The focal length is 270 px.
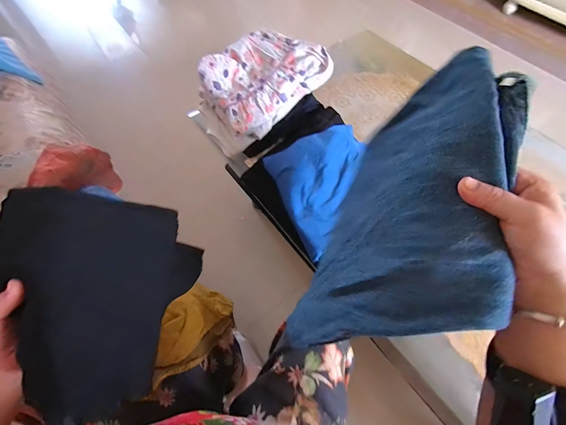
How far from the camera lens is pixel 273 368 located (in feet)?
1.596

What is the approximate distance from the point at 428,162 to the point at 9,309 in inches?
17.64

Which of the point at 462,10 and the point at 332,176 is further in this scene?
the point at 462,10

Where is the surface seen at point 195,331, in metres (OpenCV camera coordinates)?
(-0.176, 0.239, 0.537)

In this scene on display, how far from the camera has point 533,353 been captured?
0.238m

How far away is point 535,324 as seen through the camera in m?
0.243

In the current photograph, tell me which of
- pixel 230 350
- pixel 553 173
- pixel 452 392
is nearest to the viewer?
pixel 452 392

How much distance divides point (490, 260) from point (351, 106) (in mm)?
695

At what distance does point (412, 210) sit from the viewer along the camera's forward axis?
279 mm

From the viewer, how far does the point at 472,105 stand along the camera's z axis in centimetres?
26.4

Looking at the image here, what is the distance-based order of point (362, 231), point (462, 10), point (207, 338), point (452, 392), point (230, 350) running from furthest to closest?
point (462, 10), point (230, 350), point (207, 338), point (452, 392), point (362, 231)

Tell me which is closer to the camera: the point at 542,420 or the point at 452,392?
the point at 542,420

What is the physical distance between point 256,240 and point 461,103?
3.258 feet

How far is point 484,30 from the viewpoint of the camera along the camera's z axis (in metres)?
2.025

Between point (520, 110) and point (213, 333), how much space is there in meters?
0.609

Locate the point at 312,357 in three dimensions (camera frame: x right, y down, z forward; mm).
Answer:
(51, 248, 456)

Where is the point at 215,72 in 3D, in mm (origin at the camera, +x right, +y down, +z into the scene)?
(-165, -340, 651)

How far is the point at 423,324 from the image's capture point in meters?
0.242

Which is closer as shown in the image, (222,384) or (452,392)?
(452,392)

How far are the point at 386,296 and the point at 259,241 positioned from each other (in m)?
0.947

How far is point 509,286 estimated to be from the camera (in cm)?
22.8

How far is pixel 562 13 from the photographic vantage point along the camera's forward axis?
164.9 cm

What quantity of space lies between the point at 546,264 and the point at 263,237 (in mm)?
1017
